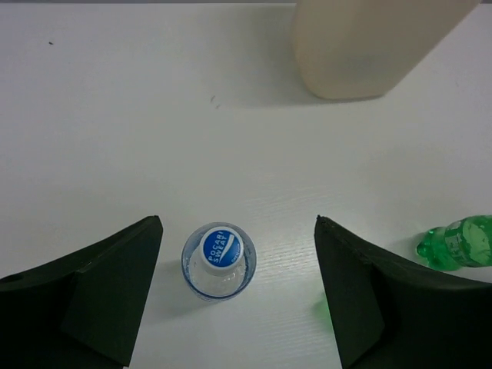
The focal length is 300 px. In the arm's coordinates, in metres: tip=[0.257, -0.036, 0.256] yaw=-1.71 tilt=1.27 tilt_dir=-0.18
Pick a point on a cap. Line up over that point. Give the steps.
Cap: pixel (221, 245)
Spot straight below the gripper: (229, 240)
Error right in the image ≈ -0.006 m
Error up in the image ≈ -0.004 m
Image right, in the arm's axes = (cos(yaw), sin(yaw)) = (cos(-1.71), sin(-1.71)) = (-0.139, -0.990)
Image up, in the arm's axes = (-sin(yaw), cos(yaw)) = (0.990, -0.139)
Move = error right * image right + error up * image up = -0.006 * (-0.139, -0.990) + (-0.004) * (0.990, -0.139) = (-0.003, 0.006) m
Target = tip + move = (0.257, -0.036) + (-0.003, 0.006) = (0.254, -0.030) m
Length of the move = sqrt((-0.003)^2 + 0.006^2) = 0.007 m
Already lined up (within 0.02 m)? 0.007 < 0.02, so yes
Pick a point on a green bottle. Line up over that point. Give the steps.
Green bottle: pixel (462, 244)
Spot straight below the gripper: (229, 240)
Error right in the image ≈ 0.287 m
Error up in the image ≈ 0.029 m
Image right, in the arm's axes = (cos(yaw), sin(yaw)) = (cos(-1.71), sin(-1.71)) = (-0.139, -0.990)
Image up, in the arm's axes = (-sin(yaw), cos(yaw)) = (0.990, -0.139)
Move = error right * image right + error up * image up = 0.287 * (-0.139, -0.990) + 0.029 * (0.990, -0.139) = (-0.011, -0.288) m
Target = tip + move = (0.257, -0.036) + (-0.011, -0.288) = (0.246, -0.324) m
Length of the move = sqrt((-0.011)^2 + (-0.288)^2) = 0.288 m
Already lined up (within 0.02 m)? 0.288 >= 0.02, so no
